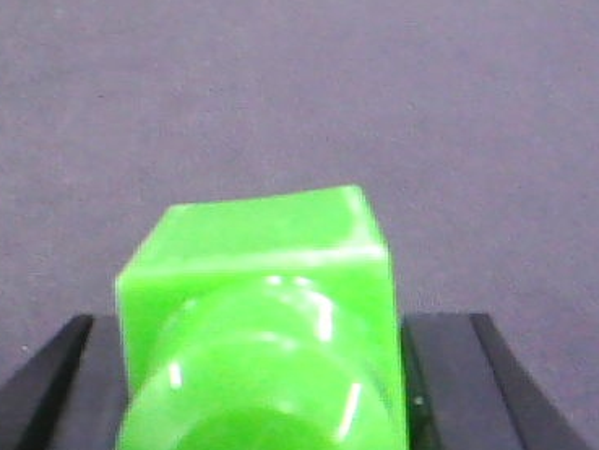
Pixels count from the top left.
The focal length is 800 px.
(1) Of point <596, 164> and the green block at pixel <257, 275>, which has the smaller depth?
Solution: green block at pixel <257, 275>
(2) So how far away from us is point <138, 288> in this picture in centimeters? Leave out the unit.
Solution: 9.9
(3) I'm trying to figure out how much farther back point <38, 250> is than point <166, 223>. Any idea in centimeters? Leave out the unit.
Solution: 36.5
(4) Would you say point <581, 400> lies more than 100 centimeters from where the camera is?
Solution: No.
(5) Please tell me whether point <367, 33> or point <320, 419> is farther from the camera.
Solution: point <367, 33>
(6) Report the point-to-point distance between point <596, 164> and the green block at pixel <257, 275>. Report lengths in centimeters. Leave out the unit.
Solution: 48.8
